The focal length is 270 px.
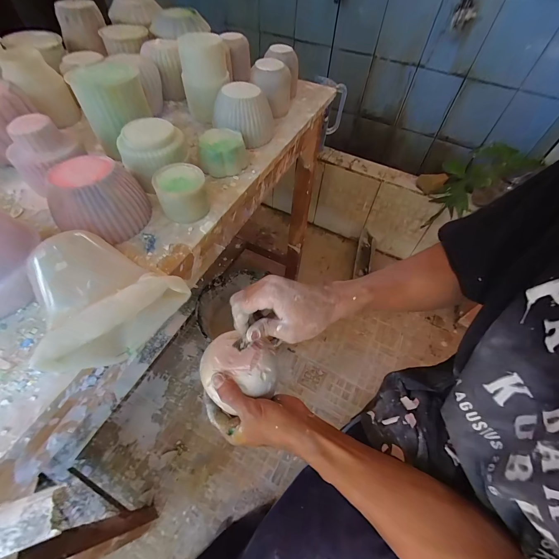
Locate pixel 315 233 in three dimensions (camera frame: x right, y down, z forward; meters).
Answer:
(0.182, -0.232, 1.380)

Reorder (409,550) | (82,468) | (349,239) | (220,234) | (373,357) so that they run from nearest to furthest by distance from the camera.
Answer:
(409,550) → (220,234) → (82,468) → (373,357) → (349,239)

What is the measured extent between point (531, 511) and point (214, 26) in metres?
2.298

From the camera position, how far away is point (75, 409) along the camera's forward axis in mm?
300

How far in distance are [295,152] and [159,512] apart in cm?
101.7

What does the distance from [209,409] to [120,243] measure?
9.74 inches

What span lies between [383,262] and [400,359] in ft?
1.617

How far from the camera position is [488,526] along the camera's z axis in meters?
0.263

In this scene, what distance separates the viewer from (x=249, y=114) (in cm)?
45.2

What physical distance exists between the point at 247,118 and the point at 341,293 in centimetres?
33.3

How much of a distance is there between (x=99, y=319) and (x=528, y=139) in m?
1.760

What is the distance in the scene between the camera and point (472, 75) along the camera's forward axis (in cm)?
113.1

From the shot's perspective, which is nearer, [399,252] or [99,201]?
[99,201]

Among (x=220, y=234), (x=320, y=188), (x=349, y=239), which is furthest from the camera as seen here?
(x=349, y=239)

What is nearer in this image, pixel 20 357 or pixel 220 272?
pixel 20 357

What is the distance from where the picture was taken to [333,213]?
1.314 meters

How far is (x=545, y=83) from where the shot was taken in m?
1.093

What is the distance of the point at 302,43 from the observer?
4.238ft

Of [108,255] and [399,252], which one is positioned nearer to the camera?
[108,255]

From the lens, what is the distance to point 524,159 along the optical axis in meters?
1.019

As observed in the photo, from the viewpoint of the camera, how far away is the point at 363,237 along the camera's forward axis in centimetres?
124.5

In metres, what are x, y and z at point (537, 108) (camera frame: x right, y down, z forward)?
(1.084, -0.720, 1.155)

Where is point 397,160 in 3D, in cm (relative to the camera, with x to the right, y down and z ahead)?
(68.2, -68.5, 158.3)
